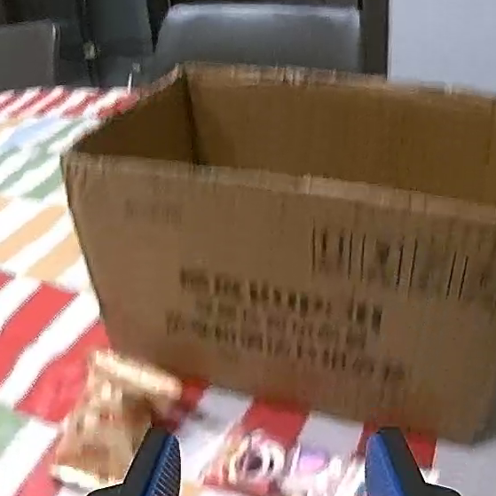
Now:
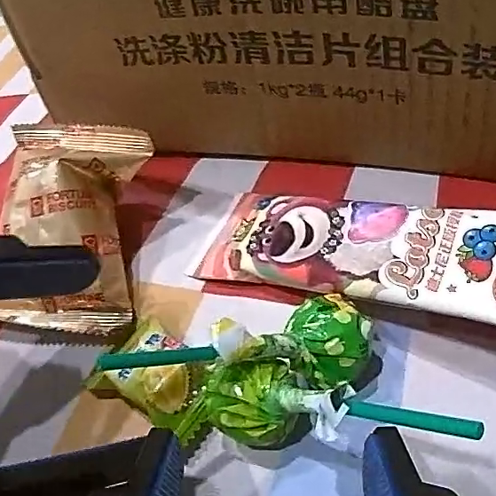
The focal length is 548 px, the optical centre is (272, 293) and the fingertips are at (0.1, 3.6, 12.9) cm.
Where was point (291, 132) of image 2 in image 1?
[271, 387]
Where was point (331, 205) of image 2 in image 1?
[288, 444]
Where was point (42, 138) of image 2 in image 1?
[108, 366]
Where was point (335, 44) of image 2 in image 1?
[304, 350]
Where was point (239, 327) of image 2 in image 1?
out of view
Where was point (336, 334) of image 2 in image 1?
out of view
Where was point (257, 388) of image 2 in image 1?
out of view
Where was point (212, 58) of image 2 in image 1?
[226, 340]
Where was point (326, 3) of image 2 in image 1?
[300, 328]
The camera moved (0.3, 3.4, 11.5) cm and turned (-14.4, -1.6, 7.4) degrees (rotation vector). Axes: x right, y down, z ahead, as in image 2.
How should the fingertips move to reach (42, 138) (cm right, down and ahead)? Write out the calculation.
Match in image 1: (108, 366)
Lens distortion: too large to triangulate
Estimated depth ≈ 18.4 cm
Right of the camera ≈ -8.5 cm
Down from the camera ≈ -5.7 cm
Offset = (right, down, depth) - fingertips = (-8.5, -5.7, 18.4) - (0.1, 3.6, 12.9) = (-8.6, -9.3, 5.5) cm
Would the fingertips close on that exact spot? no
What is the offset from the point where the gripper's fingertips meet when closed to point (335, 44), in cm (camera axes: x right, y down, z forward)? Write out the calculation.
Match in image 1: (304, 350)
Lens distortion: too large to triangulate
Estimated depth ≈ 15.8 cm
Right of the camera ≈ 2.0 cm
Down from the camera ≈ -7.8 cm
Offset = (right, down, depth) - fingertips = (2.0, -7.8, 15.8) - (0.1, 3.6, 12.9) = (1.9, -11.4, 2.9) cm
Would the fingertips close on that exact spot? no
